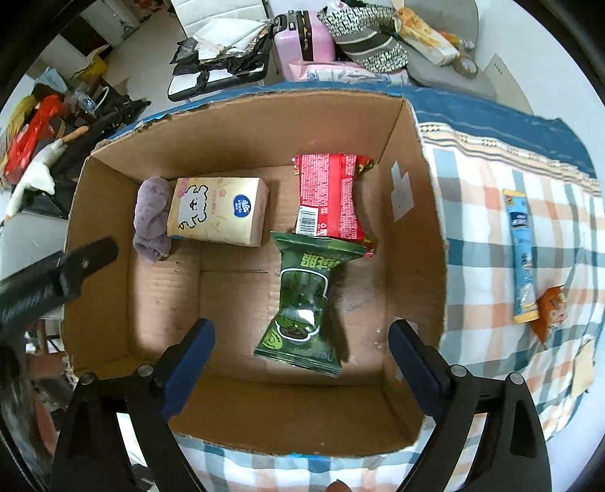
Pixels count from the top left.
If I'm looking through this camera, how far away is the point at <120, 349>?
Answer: The point at <120, 349> sits about 22.0 centimeters away.
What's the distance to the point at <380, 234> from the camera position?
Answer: 22.4 centimeters, roughly.
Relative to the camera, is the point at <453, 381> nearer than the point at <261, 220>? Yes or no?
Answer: yes
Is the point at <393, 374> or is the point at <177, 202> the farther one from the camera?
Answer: The point at <177, 202> sits farther back.
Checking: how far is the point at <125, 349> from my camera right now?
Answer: The camera is 23.0 centimeters from the point at <125, 349>.
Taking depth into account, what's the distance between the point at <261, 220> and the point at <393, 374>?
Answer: About 19.0 centimeters apart.
